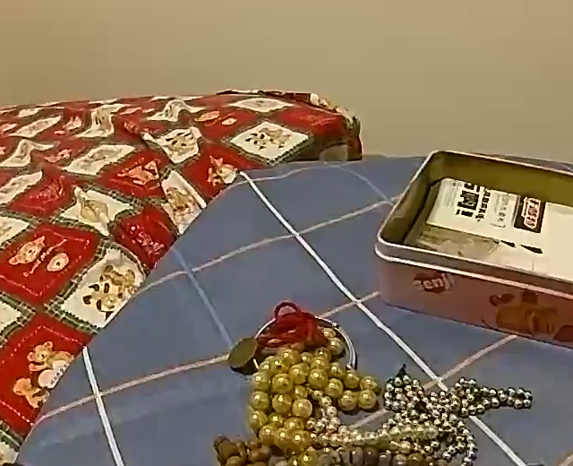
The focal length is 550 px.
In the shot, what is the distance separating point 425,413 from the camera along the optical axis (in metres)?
0.273

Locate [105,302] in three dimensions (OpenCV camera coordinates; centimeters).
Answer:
(-14.2, 5.2, 41.2)

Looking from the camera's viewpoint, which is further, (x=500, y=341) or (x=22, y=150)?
(x=22, y=150)

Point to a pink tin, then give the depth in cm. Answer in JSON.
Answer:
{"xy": [525, 309], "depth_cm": 31.1}

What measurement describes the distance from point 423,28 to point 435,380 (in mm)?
1309

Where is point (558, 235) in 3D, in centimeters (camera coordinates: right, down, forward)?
(21.6, -0.4, 40.2)

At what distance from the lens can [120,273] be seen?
0.436m

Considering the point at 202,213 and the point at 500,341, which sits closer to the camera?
the point at 500,341

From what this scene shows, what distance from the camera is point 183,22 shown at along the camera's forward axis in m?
1.672

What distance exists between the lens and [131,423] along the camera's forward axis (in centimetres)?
28.5

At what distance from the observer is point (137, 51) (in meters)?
1.799

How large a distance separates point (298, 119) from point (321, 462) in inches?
20.55

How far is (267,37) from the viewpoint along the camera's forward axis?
1599 millimetres

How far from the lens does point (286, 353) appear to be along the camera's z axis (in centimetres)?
30.1

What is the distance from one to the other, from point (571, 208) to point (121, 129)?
21.53 inches

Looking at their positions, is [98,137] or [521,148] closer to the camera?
[98,137]

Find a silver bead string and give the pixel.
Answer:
[446, 409]

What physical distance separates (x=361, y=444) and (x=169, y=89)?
5.740 ft

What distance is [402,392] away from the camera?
0.291 meters
